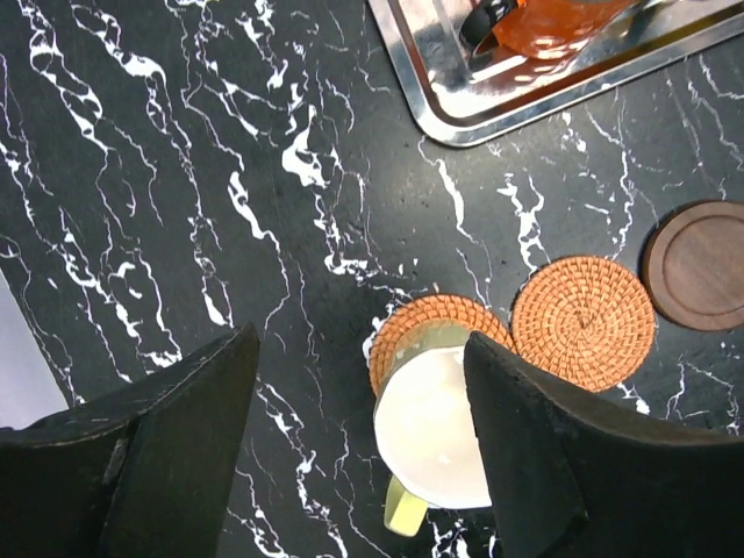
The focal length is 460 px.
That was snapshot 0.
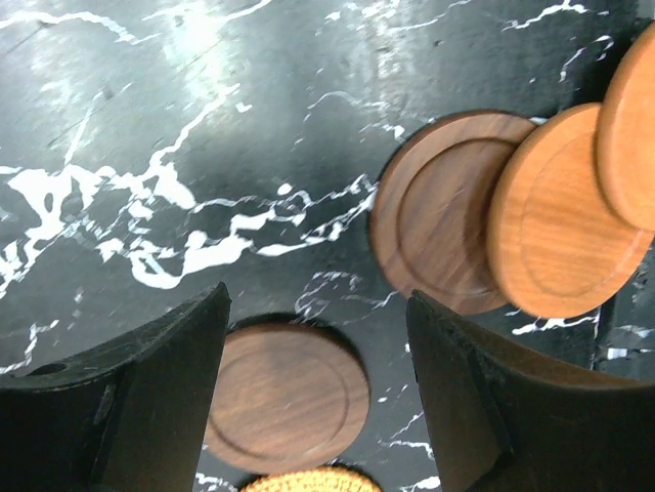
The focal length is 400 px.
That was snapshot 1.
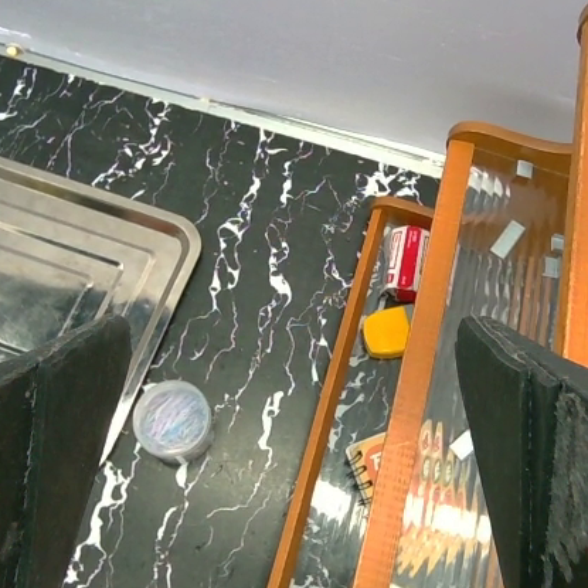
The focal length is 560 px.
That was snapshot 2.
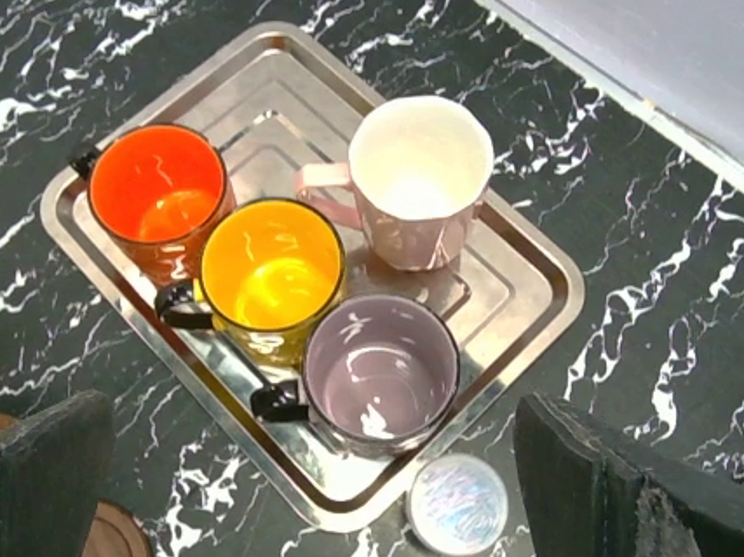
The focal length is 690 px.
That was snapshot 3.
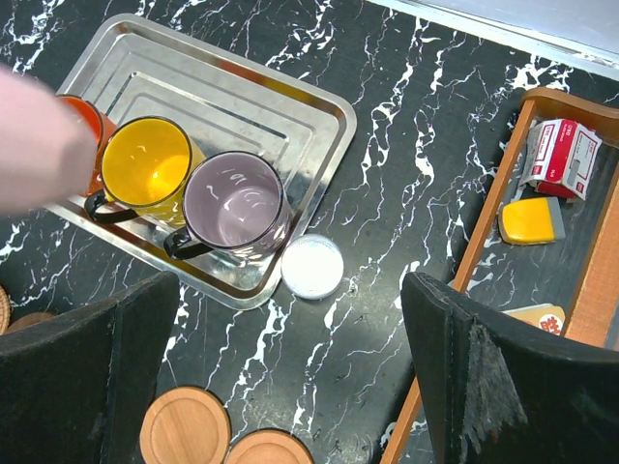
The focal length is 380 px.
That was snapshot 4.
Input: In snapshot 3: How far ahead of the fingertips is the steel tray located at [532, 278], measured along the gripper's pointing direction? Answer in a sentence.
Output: The remaining forward travel before the fingers are even with the steel tray located at [532, 278] is 258 mm.
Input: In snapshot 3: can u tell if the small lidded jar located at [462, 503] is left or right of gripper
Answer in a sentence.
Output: Relative to the end effector, the small lidded jar located at [462, 503] falls on the right.
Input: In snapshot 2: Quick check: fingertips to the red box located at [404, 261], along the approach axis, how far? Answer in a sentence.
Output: Along the tool axis, the red box located at [404, 261] sits beyond the tool tip by 254 mm.
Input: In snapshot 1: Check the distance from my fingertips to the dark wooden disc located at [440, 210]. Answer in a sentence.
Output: Measured at the fingertips, my distance to the dark wooden disc located at [440, 210] is 66 mm.
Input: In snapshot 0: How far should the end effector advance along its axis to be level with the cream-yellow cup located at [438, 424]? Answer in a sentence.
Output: Only counting the approach direction, the cream-yellow cup located at [438, 424] is forward of the fingertip plane by 8 mm.
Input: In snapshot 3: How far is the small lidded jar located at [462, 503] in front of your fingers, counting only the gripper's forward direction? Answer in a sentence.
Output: The approach depth from the fingertips to the small lidded jar located at [462, 503] is about 89 mm.
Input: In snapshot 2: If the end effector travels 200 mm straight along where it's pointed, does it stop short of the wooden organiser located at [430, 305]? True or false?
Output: False.
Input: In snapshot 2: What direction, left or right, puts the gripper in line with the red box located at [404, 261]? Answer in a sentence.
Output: The red box located at [404, 261] lies to the gripper's right.
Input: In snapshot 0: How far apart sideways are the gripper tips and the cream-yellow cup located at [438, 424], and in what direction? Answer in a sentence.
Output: The lateral move that lines the hand up with the cream-yellow cup located at [438, 424] is 38 mm right.
